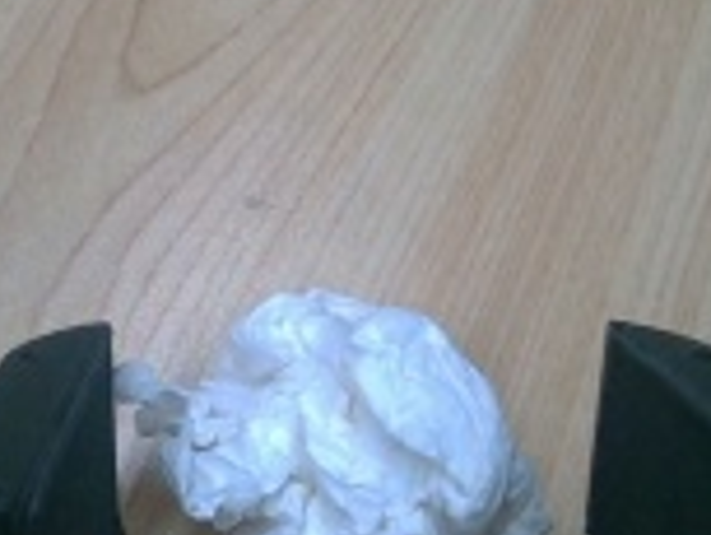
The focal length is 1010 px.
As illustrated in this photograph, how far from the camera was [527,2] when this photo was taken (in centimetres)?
16.9

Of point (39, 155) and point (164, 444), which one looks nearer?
point (164, 444)

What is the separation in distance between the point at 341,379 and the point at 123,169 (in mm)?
57

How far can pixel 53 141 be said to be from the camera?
13.9cm

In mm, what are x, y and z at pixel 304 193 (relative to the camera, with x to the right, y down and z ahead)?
(-7, -10, 141)

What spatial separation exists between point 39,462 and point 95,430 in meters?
0.015

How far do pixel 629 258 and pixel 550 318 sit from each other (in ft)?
0.052

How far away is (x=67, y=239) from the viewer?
13.1 centimetres

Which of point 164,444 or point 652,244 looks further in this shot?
point 652,244

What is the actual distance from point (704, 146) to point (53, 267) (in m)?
0.096

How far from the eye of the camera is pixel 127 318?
12.5 cm

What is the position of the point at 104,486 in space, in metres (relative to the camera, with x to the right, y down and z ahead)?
(-0.023, 0.020, 0.089)

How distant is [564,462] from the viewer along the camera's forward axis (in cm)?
12.4

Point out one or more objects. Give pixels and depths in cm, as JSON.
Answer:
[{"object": "crumpled white paper ball", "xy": [360, 472], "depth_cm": 9.3}]

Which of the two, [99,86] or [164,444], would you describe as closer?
[164,444]

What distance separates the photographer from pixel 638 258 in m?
0.143

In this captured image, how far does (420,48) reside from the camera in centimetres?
16.0

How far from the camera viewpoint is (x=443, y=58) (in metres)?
0.159
